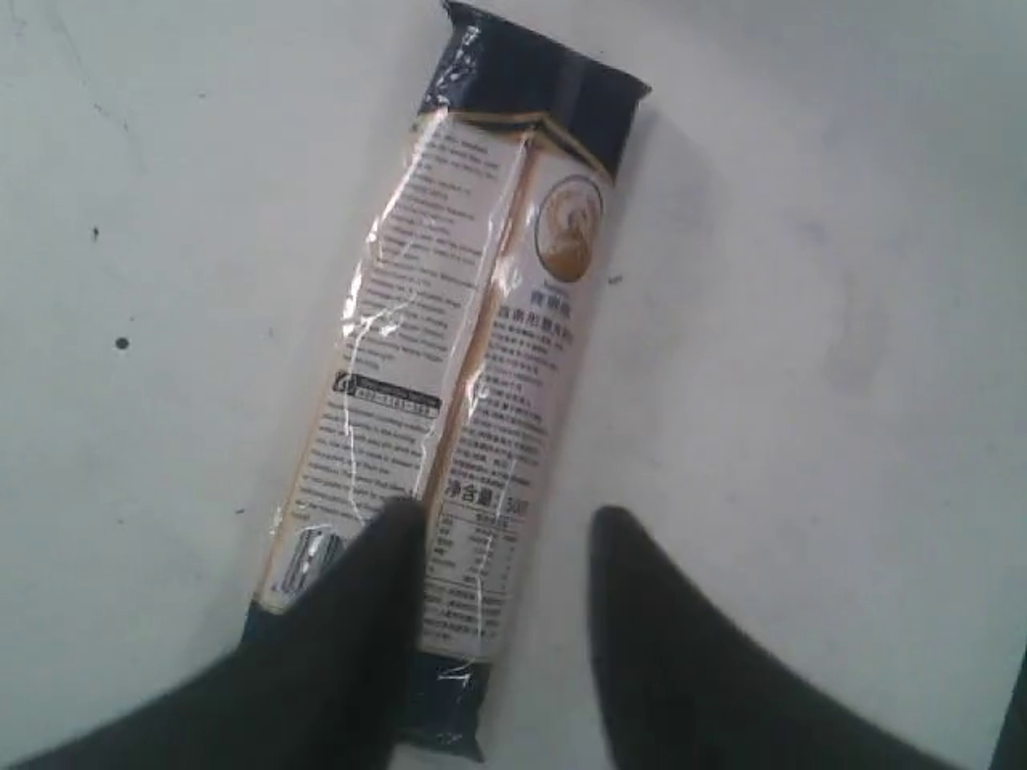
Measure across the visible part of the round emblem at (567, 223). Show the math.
True size ≈ 4.4 cm
Edge pixels: (554, 278), (579, 177)
Apparent size = √((579 − 554)² + (278 − 177)²) = 104 px
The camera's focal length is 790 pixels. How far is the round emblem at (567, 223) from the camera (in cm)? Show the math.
Depth = focal length × true size / apparent size = 790 × 4.4 / 104 = 33.4 cm
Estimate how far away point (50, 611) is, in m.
0.273
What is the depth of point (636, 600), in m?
0.090
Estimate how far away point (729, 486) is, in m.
0.350
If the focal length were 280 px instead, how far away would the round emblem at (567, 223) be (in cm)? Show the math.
Depth = focal length × true size / apparent size = 280 × 4.4 / 104 = 11.8 cm
